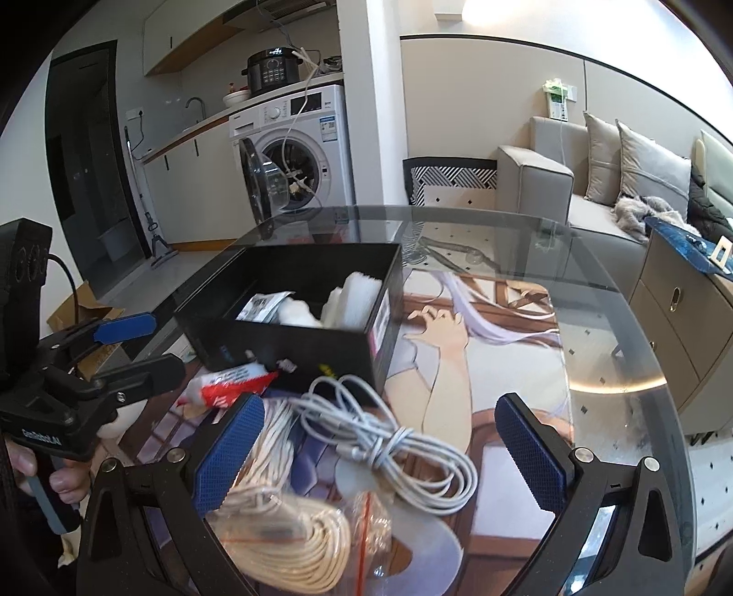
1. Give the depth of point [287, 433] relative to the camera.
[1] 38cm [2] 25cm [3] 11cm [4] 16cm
[4]
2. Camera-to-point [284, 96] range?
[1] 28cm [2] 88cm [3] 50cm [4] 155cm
[2]
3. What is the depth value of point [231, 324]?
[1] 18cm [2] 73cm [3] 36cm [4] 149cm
[1]
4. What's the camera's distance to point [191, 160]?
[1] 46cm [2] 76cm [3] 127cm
[3]
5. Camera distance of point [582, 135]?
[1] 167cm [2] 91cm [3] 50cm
[2]
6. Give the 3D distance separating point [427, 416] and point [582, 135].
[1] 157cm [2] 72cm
[1]
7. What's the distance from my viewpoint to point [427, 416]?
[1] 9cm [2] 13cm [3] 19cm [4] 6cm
[3]
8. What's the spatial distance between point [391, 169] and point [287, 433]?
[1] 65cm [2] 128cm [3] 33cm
[2]
